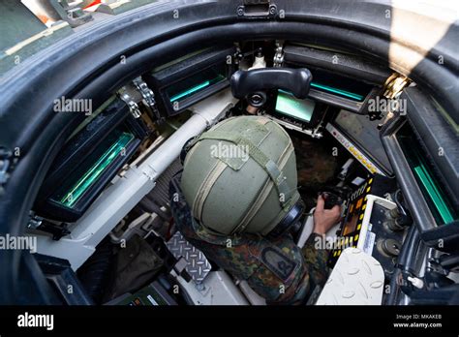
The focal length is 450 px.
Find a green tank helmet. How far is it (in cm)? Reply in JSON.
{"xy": [242, 178], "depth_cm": 94.6}
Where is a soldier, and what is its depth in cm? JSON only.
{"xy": [251, 209], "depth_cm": 97.0}
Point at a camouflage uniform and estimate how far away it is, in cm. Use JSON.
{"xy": [257, 258], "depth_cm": 108.4}
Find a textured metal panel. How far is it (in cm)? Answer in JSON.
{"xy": [353, 281], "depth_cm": 99.5}
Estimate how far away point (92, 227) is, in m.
1.069
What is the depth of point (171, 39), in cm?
106.0
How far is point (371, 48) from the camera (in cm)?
100.7
